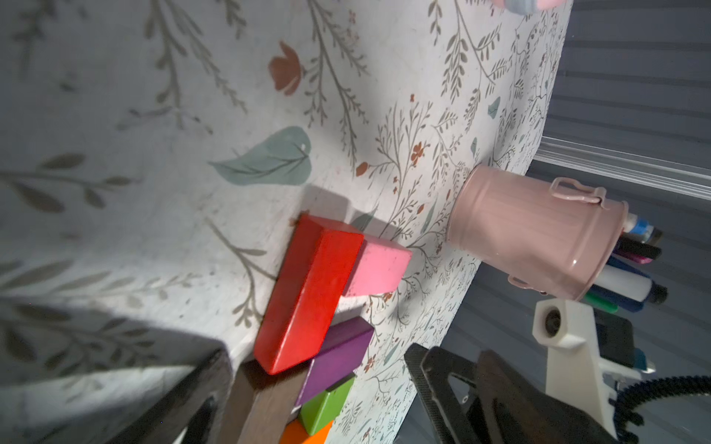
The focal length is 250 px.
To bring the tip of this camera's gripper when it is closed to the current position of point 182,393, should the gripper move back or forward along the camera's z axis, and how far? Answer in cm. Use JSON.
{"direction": "back", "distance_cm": 2.4}

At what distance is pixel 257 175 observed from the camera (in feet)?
0.252

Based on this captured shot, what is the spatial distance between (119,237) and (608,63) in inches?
23.42

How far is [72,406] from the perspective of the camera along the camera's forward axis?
0.063m

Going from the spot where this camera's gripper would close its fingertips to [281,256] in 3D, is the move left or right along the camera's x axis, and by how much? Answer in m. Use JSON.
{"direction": "left", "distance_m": 0.029}

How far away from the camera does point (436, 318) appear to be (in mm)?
383

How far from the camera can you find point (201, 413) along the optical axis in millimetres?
81

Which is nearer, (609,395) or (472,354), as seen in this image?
(609,395)

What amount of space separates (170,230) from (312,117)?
0.052 meters

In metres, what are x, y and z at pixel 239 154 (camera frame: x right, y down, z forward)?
(-0.033, -0.018, 0.070)

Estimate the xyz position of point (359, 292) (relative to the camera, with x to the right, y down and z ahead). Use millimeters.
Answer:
(2, 33, 125)

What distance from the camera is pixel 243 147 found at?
7.0 centimetres

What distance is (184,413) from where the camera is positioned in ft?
0.231

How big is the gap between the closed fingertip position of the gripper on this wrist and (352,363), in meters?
0.070

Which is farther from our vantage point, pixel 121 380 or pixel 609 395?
pixel 609 395

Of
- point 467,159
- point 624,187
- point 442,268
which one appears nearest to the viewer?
point 467,159

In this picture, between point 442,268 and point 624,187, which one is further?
point 624,187

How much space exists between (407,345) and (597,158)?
0.575m

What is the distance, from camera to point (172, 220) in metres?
0.064

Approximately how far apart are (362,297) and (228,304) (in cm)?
9.3

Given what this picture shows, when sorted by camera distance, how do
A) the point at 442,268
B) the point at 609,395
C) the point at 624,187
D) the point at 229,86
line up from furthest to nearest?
1. the point at 624,187
2. the point at 442,268
3. the point at 609,395
4. the point at 229,86

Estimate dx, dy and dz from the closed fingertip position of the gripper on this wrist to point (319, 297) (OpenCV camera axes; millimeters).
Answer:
(-15, -22, 7)

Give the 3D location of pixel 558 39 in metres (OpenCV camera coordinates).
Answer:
(0.257, -0.217, 0.314)

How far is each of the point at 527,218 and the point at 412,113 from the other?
0.489 ft

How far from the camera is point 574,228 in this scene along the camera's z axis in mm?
189

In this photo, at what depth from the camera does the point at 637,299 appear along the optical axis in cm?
17.5

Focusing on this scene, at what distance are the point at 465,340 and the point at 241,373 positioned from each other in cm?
58.4
